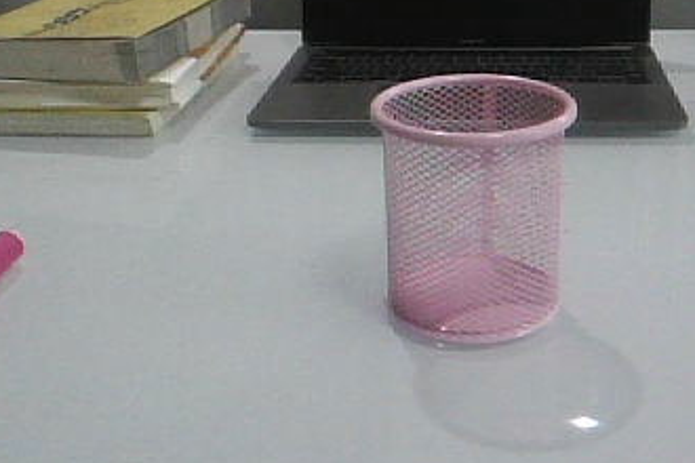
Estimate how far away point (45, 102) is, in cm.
71.6
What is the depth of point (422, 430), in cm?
40.3
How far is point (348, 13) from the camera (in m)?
0.893
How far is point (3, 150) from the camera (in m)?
0.713
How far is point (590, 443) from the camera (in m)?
0.395
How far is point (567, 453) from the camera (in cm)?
38.9
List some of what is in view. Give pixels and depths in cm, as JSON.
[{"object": "pink highlighter pen", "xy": [7, 245], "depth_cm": 52.0}, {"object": "middle white book", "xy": [175, 83], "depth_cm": 72.5}, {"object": "pink mesh pen holder", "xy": [474, 163], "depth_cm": 41.9}, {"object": "top yellow book", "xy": [47, 28], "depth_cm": 75.8}]
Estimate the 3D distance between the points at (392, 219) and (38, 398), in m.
0.163
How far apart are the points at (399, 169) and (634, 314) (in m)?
0.134
